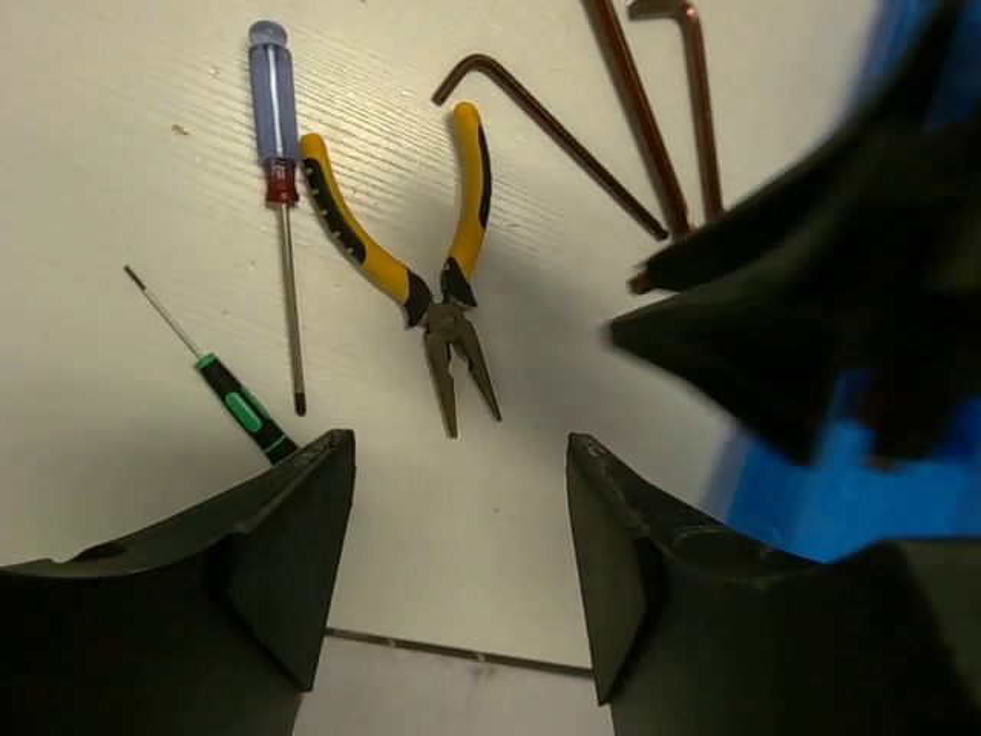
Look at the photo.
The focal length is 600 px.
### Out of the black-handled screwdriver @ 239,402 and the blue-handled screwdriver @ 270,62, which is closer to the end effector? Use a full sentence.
Relative to the fingertips, the closer of the black-handled screwdriver @ 239,402 and the blue-handled screwdriver @ 270,62 is the black-handled screwdriver.

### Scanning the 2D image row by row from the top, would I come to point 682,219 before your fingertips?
Yes.

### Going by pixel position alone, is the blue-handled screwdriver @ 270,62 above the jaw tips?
Yes.

